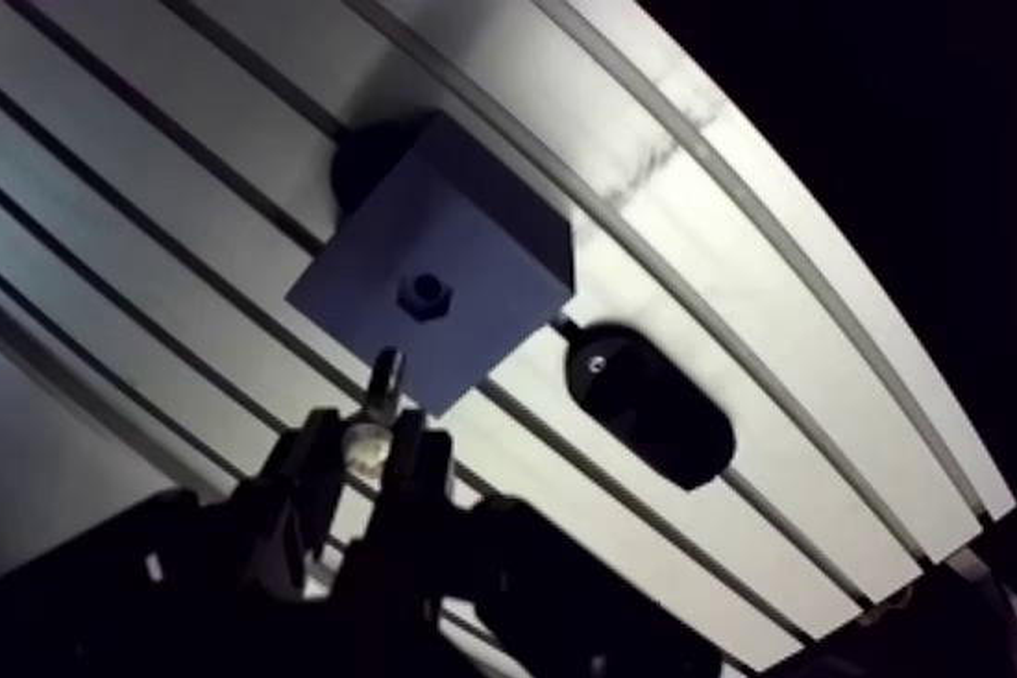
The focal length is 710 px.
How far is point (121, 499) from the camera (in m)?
0.40
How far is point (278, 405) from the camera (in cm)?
36.2
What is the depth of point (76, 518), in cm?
41.7
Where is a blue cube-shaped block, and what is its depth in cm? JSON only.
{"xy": [435, 281], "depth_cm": 24.9}
